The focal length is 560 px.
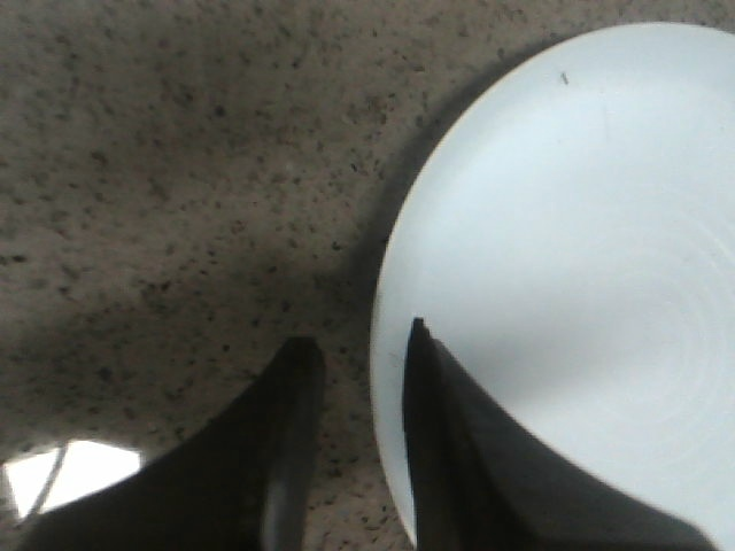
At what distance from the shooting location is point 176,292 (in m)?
0.143

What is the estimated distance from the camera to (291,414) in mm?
92

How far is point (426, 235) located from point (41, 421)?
0.343 feet

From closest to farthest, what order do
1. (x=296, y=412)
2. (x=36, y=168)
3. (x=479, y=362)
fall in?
(x=296, y=412) → (x=36, y=168) → (x=479, y=362)

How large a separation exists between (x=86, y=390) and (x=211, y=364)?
1.16 inches

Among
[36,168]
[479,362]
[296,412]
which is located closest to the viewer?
[296,412]

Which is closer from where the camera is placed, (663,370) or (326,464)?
(326,464)

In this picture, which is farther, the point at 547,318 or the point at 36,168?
the point at 547,318

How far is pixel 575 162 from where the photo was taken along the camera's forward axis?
16.8 centimetres

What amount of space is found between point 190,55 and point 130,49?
0.047ft

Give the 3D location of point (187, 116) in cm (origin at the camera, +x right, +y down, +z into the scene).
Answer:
(-4.6, -3.4, 14.5)

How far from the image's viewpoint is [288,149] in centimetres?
15.1

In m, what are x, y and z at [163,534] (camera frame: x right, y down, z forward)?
(-0.021, 0.029, 0.058)

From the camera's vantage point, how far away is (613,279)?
0.171 metres

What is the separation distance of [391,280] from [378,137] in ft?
0.137

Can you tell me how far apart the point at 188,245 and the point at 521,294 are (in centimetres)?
9.3

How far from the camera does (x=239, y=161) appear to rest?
0.485ft

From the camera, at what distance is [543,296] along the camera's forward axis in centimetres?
16.5

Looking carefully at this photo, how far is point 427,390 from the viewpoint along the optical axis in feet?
0.353

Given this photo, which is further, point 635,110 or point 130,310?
point 635,110

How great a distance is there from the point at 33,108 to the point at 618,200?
162mm

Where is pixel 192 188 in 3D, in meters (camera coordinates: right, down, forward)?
(-0.045, -0.016, 0.145)

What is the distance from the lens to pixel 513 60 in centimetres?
16.6
